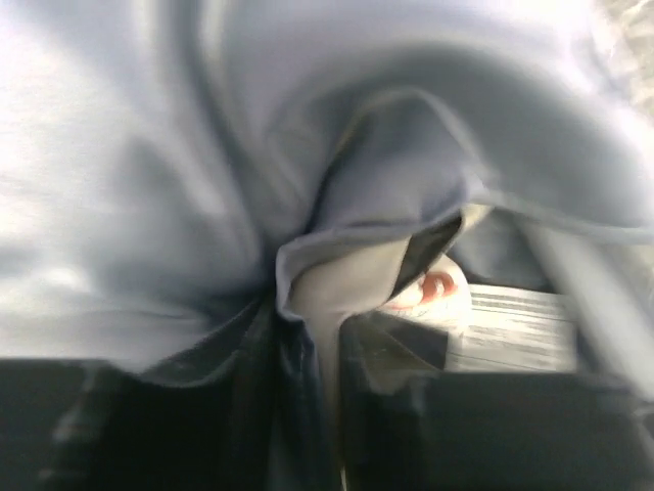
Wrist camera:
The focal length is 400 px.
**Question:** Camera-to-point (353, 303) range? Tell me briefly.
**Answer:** The estimated depth of point (353, 303) from the camera is 12.9cm.

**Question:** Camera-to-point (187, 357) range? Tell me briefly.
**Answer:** The estimated depth of point (187, 357) from the camera is 8.2cm.

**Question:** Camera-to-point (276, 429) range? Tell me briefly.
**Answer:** The estimated depth of point (276, 429) from the camera is 10.9cm.

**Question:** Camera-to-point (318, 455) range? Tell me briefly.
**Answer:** The estimated depth of point (318, 455) from the camera is 10.2cm.

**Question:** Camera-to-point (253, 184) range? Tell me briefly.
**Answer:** The estimated depth of point (253, 184) from the camera is 13.7cm.

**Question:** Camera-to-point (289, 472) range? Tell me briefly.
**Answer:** The estimated depth of point (289, 472) from the camera is 10.8cm.

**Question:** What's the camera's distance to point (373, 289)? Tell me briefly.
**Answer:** Point (373, 289) lies at roughly 13.6cm from the camera.

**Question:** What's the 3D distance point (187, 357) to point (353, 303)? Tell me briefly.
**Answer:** The distance of point (187, 357) from point (353, 303) is about 6.0cm.

